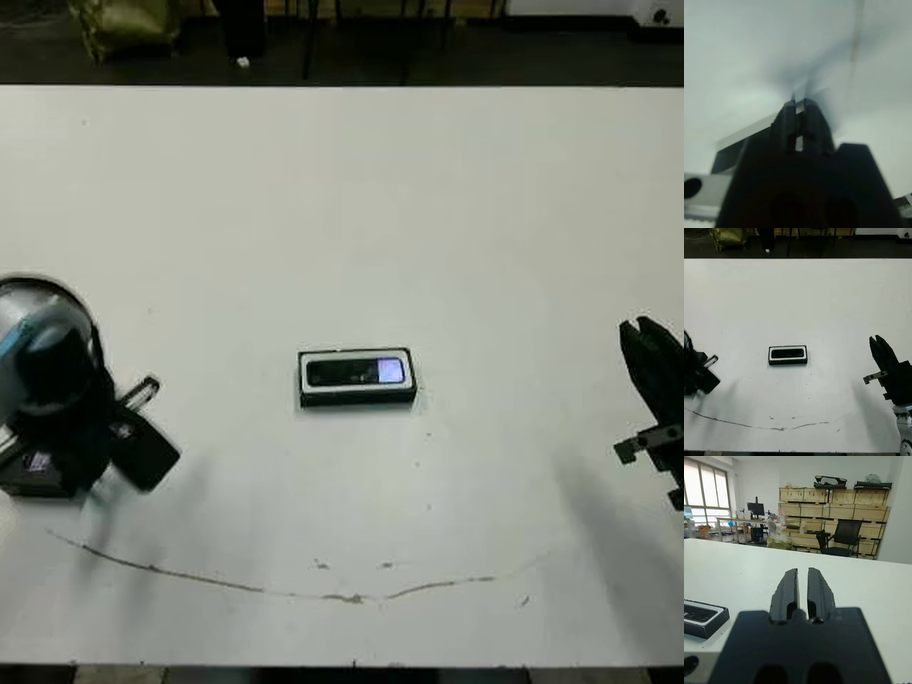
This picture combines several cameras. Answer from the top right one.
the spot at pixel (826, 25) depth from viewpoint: 7.9 cm
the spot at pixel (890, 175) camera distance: 24.7 cm
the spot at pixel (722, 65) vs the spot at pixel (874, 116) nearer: the spot at pixel (722, 65)
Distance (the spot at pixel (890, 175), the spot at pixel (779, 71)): 27.1 cm
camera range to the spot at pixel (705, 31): 7.4 cm
